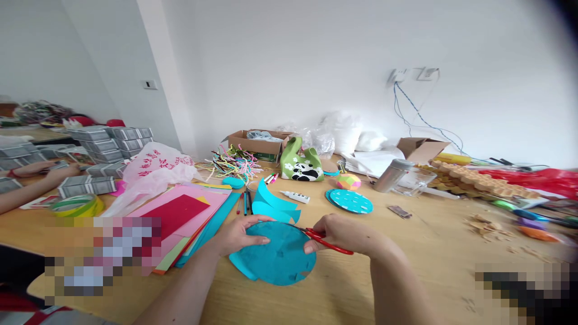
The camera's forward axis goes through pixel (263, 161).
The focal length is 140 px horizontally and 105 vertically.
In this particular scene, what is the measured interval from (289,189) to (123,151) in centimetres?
86.3

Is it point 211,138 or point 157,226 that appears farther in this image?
point 211,138

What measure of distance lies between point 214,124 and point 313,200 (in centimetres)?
131.9

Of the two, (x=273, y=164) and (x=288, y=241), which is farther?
(x=273, y=164)

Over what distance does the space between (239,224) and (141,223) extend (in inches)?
11.43

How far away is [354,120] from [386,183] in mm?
577

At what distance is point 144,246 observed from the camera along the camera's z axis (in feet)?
1.256

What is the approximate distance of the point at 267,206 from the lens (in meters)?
0.360

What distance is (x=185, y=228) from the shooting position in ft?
1.304

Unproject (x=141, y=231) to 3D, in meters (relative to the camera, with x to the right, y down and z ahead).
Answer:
(-0.324, 0.245, 0.375)

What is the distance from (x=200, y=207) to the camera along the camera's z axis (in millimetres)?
492

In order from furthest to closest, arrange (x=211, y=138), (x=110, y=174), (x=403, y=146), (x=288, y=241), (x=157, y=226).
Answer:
(x=211, y=138) → (x=403, y=146) → (x=110, y=174) → (x=157, y=226) → (x=288, y=241)

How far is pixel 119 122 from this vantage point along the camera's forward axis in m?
1.430

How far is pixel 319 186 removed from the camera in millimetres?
660

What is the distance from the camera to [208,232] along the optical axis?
39.2 centimetres

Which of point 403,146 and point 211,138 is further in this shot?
point 211,138

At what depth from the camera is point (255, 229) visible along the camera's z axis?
0.997 ft

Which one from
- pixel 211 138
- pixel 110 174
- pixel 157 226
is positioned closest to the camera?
pixel 157 226

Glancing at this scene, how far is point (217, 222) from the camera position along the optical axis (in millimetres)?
423

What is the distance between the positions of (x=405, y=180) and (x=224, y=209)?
79.1 centimetres

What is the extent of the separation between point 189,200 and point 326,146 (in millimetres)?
839

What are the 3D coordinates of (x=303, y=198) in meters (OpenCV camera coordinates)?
(0.148, 0.183, 0.530)

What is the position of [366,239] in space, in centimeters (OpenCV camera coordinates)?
(15.3, 15.3, 21.1)
